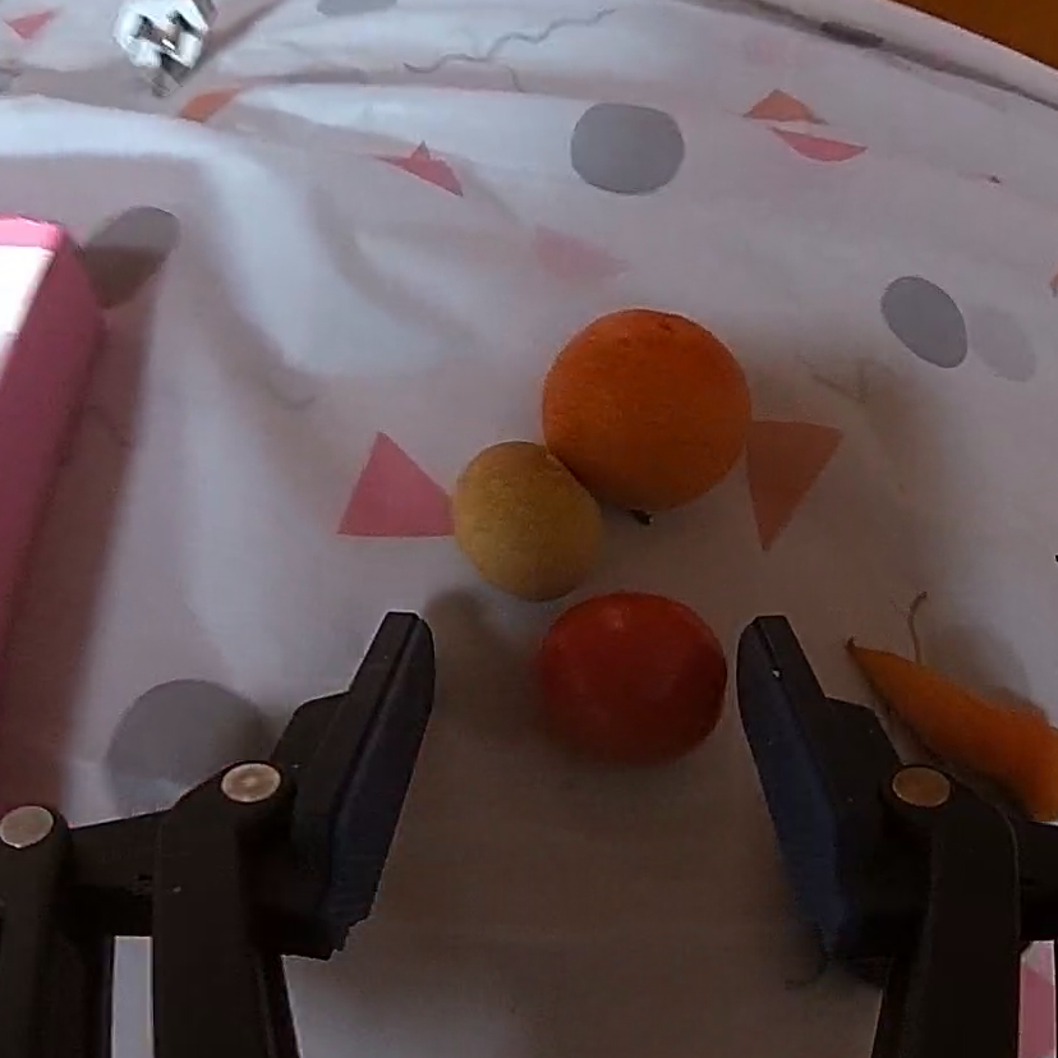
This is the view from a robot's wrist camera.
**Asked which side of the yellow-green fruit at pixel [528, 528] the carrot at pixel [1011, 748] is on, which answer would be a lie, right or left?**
left

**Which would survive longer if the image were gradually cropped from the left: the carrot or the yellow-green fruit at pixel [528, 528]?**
the carrot

